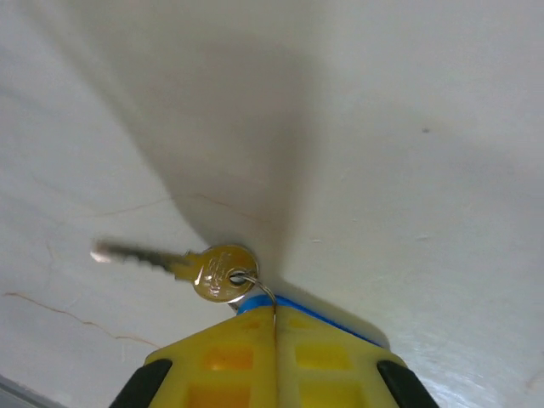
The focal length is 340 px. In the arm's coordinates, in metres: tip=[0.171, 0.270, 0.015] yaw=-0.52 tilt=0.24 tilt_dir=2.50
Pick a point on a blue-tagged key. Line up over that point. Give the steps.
Blue-tagged key: at (213, 273)
Spot straight below the gripper: (278, 313)
Error right in the image ≈ -0.019 m
Error up in the image ≈ 0.012 m
Image right, in the arm's axes = (cos(yaw), sin(yaw)) = (cos(-0.52), sin(-0.52)) = (0.868, -0.497)
Image up, in the arm's axes = (-sin(yaw), cos(yaw)) = (0.497, 0.868)
Move = error right · image right + error up · image up = -0.019 · (0.868, -0.497) + 0.012 · (0.497, 0.868) = (-0.011, 0.020) m
Target = tip + move = (0.171, 0.270) + (-0.011, 0.020) = (0.160, 0.290) m
Distance to move = √((-0.011)² + 0.020²) = 0.023 m
Lined up already (within 0.02 m)? 0.023 ≥ 0.02, so no
